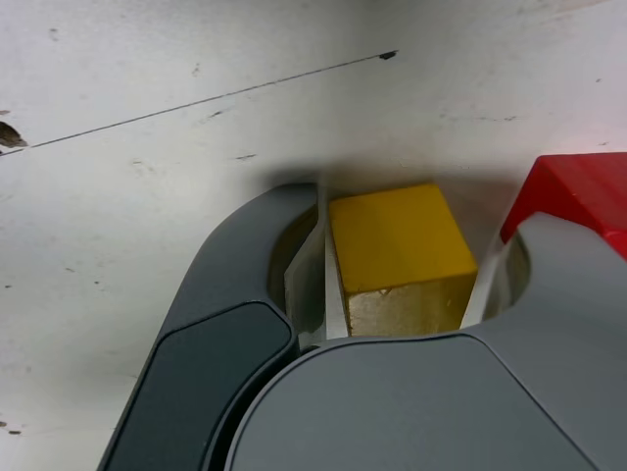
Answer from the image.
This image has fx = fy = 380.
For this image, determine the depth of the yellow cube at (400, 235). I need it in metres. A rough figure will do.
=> 0.12 metres
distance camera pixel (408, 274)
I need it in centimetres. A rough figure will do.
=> 11 centimetres
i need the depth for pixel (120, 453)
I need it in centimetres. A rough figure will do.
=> 6 centimetres
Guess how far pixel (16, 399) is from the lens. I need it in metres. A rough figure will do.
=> 0.21 metres
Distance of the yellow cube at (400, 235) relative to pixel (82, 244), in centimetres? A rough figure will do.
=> 11 centimetres
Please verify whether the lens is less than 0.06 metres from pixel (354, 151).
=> No
